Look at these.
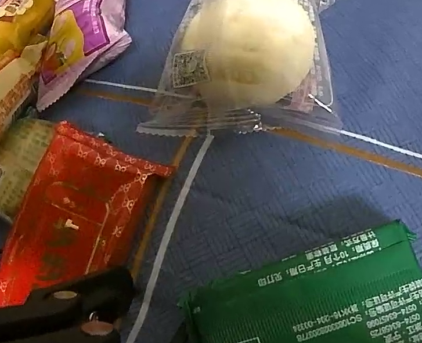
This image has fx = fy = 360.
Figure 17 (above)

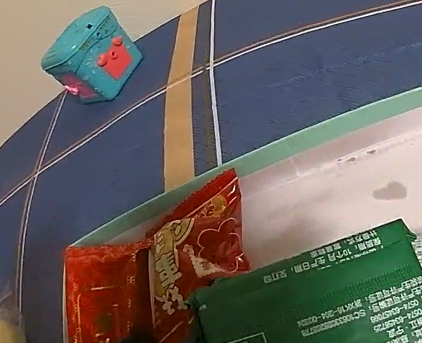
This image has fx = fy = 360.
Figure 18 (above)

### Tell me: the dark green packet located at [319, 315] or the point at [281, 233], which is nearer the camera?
The dark green packet located at [319, 315]

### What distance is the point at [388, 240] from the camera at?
8.8 cm

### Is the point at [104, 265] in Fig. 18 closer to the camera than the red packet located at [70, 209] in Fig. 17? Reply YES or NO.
NO

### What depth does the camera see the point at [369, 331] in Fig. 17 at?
7.8 cm

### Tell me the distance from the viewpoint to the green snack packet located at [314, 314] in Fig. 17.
8.4 cm

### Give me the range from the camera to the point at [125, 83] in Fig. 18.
38.7 cm

